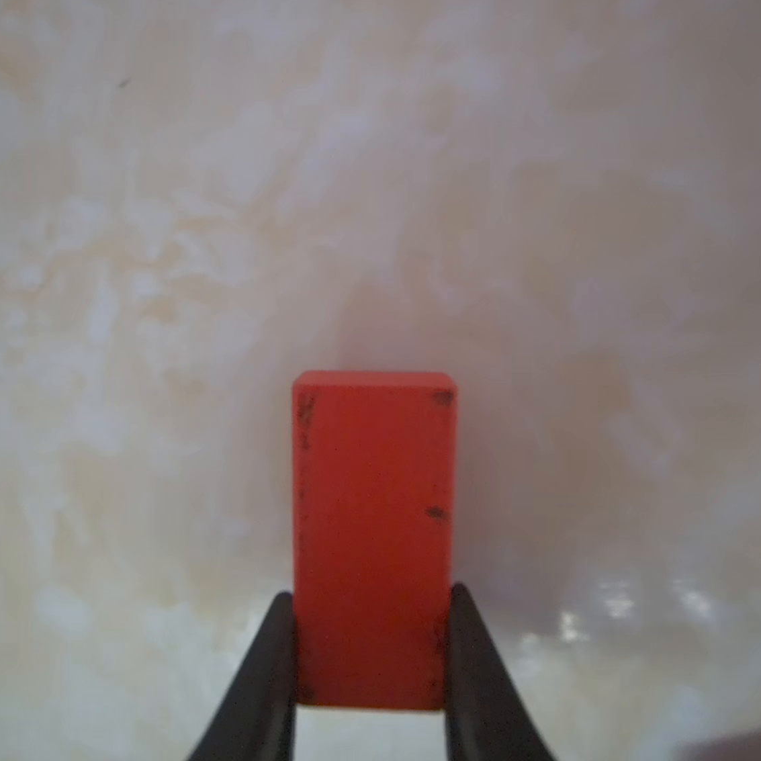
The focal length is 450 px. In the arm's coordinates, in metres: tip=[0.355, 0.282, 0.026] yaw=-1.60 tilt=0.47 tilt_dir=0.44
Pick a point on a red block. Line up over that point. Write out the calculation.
Red block: pixel (371, 514)
Going straight down, the gripper lands at: (358, 616)
Gap right in the image: about 0.005 m
Gap up in the image: about 0.027 m
Image right, in the arm's axes = (cos(yaw), sin(yaw)) = (cos(-1.60), sin(-1.60)) = (-0.029, -1.000)
Image up, in the arm's axes = (-sin(yaw), cos(yaw)) = (1.000, -0.029)
Move = gap right * image right + gap up * image up = 0.005 * (-0.029, -1.000) + 0.027 * (1.000, -0.029) = (0.027, -0.006) m
New position = tip + move = (0.355, 0.282) + (0.027, -0.006) = (0.382, 0.276) m
Length of the move = sqrt(0.027^2 + (-0.006)^2) = 0.028 m
Lined up before the move (within 0.02 m)? 0.028 >= 0.02, so no
